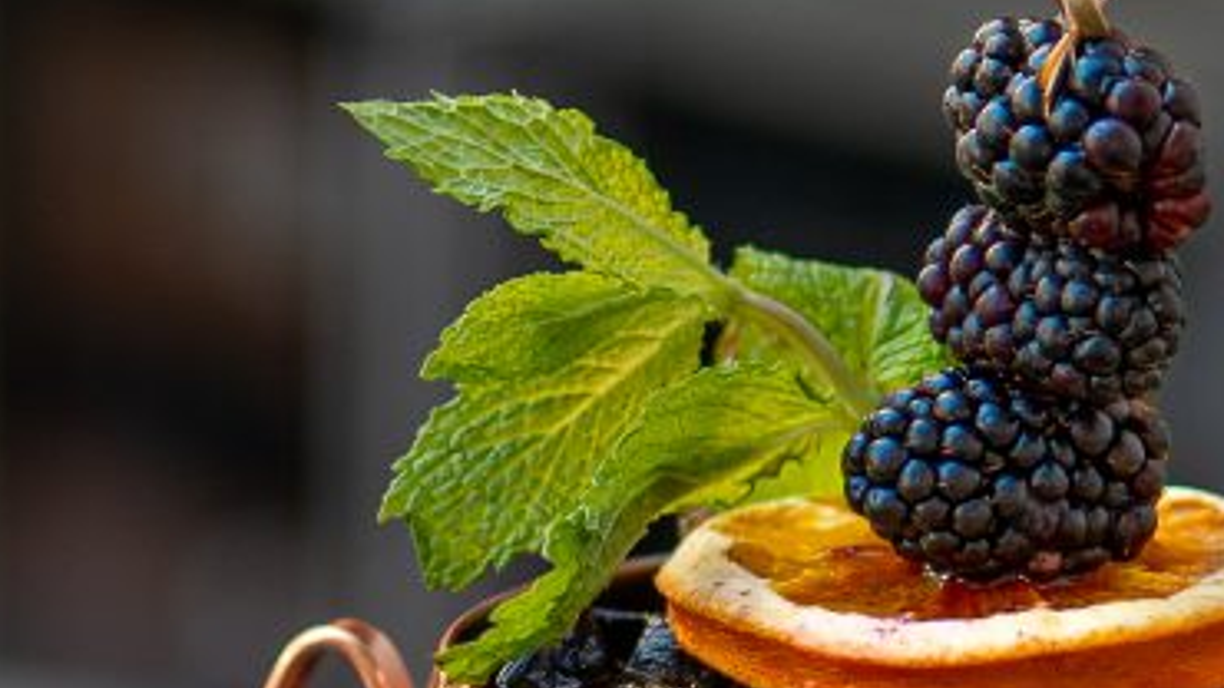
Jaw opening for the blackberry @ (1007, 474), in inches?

0.8 inches

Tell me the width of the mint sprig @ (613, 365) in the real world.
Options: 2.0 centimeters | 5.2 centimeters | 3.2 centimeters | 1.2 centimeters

5.2 centimeters

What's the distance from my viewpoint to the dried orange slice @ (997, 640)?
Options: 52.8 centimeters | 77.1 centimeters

77.1 centimeters

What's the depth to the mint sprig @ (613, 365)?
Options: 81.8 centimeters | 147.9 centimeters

81.8 centimeters

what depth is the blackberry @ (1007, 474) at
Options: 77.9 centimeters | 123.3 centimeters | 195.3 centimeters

77.9 centimeters

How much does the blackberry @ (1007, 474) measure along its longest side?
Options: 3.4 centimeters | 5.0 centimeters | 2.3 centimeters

3.4 centimeters

